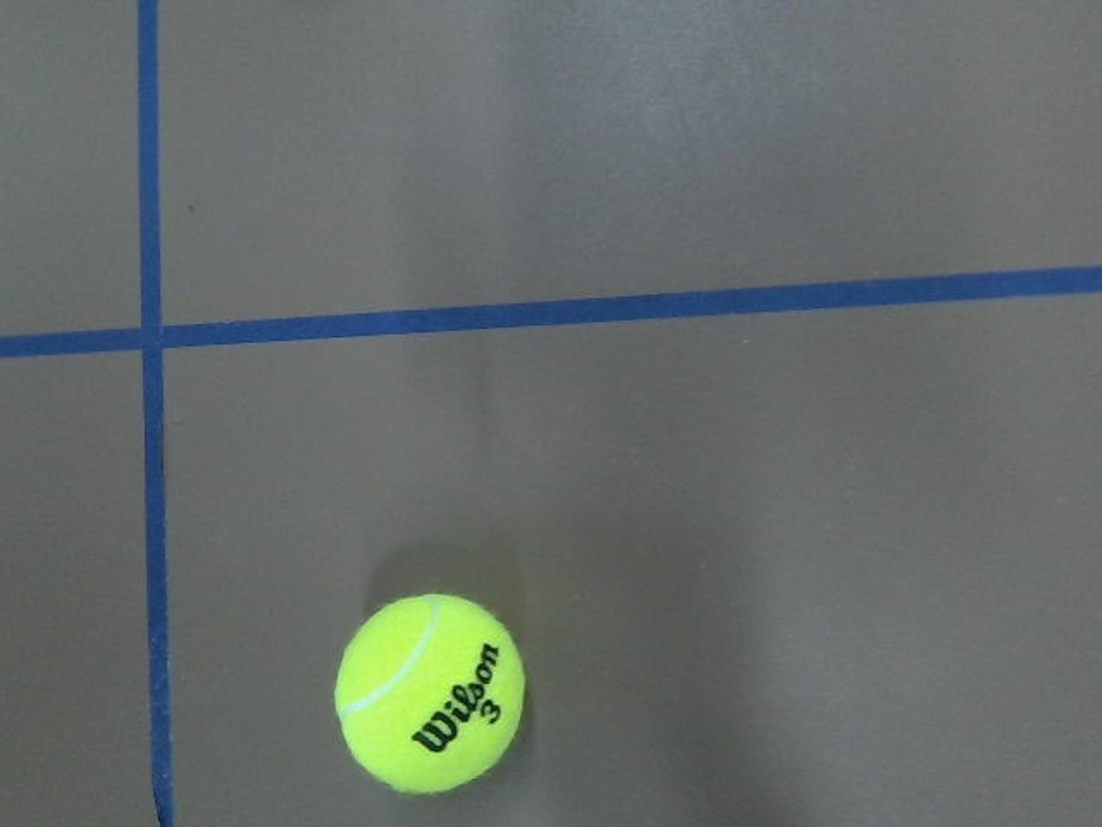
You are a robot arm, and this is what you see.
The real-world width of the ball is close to seven centimetres.
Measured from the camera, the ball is twenty-seven centimetres away.
